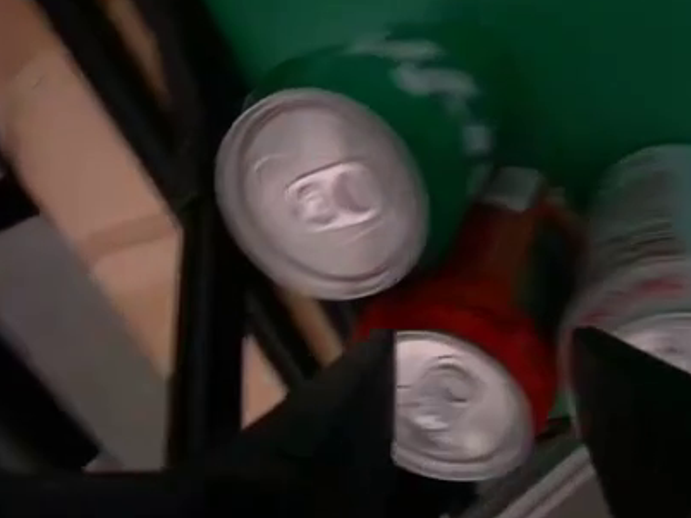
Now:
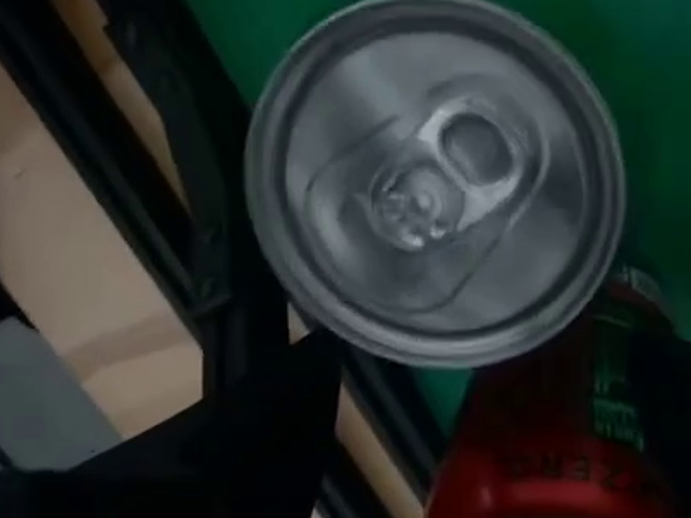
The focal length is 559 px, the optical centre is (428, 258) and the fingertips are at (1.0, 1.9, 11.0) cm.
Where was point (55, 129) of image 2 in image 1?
[66, 50]
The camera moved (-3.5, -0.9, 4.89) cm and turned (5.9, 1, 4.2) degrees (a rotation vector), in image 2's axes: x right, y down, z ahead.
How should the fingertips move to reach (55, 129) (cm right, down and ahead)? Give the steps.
Match in image 1: (66, 50)
Lens distortion: small
With the camera's turn undone = (66, 50) rotated by (-5.9, -1, -4.2) degrees = (51, 138)
Disparity in y = 138 - 129 = 9 px, too small to triangulate
Depth ≈ 21.9 cm
Right of the camera ≈ -14.8 cm
Down from the camera ≈ -5.1 cm
From the fingertips = (right, down, depth) - fingertips = (-14.8, -5.1, 21.9) - (1.0, 1.9, 11.0) = (-15.8, -7.0, 10.9) cm
If I closed now, would that point be between the fingertips? no
